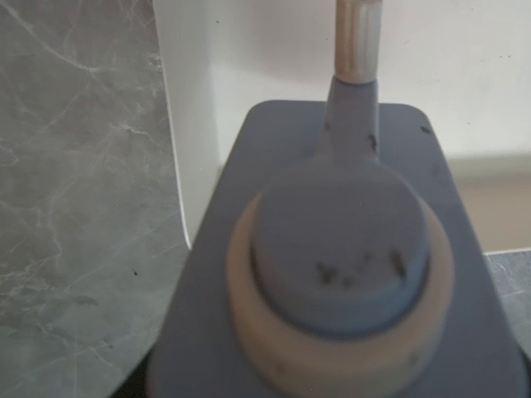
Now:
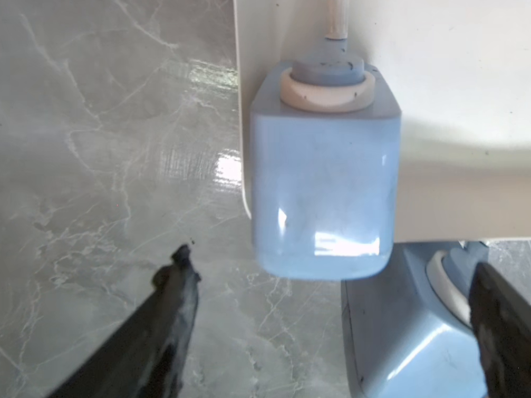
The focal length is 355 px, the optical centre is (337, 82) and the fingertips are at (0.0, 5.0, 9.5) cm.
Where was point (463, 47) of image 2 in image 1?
[419, 59]
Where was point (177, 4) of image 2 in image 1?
[94, 23]
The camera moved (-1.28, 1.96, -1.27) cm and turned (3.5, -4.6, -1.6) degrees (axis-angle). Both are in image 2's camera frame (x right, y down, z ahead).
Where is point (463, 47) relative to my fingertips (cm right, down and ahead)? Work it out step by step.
Same point in image 1: (419, 59)
Lens distortion: small
Without the rotation = (419, 59) rotated by (-3.5, 4.6, 1.6) degrees = (450, 83)
Shift in y = 83 - 47 = 36 px
Pixels from centre = 83 - 82 = 1 px
Depth = (focal length * move down - pixels from centre * move ahead) / shift = (355 * 1.96 - 1 * (-1.27)) / 36 = (695.8 - (-1.27)) / 36 = 697.07 / 36 = 19.4 cm
Right of the camera = (x - centre x) * depth / focal length = (463 - 337) * 19.4 / 355 = 6.9 cm
Down from the camera = (y - centre y) * depth / focal length = (47 - 82) * 19.4 / 355 = -1.9 cm
Offset = (right, down, depth) - fingertips = (6.9, -1.9, 19.4) - (0.0, 5.0, 9.5) = (6.9, -6.9, 9.9) cm
If I closed now, would that point be between the fingertips? no
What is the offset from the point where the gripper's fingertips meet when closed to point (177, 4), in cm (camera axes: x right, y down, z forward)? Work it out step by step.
Same point in image 1: (94, 23)
Lens distortion: small
Without the rotation = (94, 23) rotated by (-3.5, 4.6, 1.6) degrees = (137, 41)
Shift in x = 137 - 177 = -40 px
Pixels from centre = 137 - 337 = -200 px
Depth = (focal length * move right - pixels from centre * move ahead) / shift = (355 * (-1.28) - (-200) * (-1.27)) / (-40) = (-454.4 - 254) / (-40) = -708.4 / (-40) = 17.7 cm
Right of the camera ~ -8.0 cm
Down from the camera ~ -3.6 cm
Offset = (right, down, depth) - fingertips = (-8.0, -3.6, 17.7) - (0.0, 5.0, 9.5) = (-8.0, -8.6, 8.2) cm
If I closed now, would that point be between the fingertips? no
